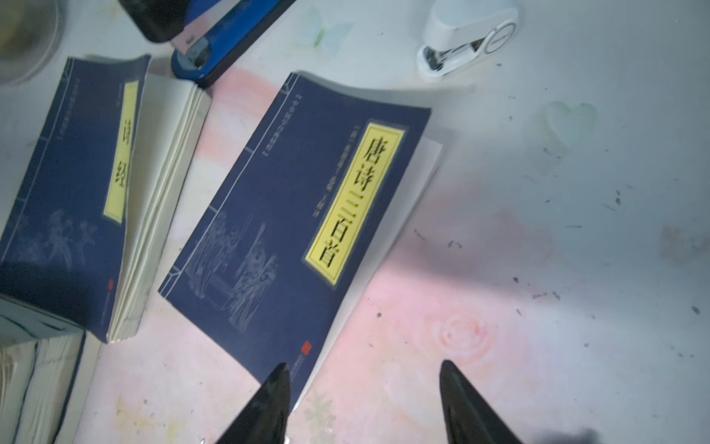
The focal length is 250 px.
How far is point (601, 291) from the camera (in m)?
0.162
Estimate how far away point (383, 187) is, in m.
0.161
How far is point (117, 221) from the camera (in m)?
0.183
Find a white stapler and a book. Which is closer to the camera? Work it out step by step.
White stapler: pixel (469, 28), depth ≈ 15.6 cm
Book: pixel (299, 225), depth ≈ 18.1 cm
Depths: 15.6 < 18.1
Answer: white stapler
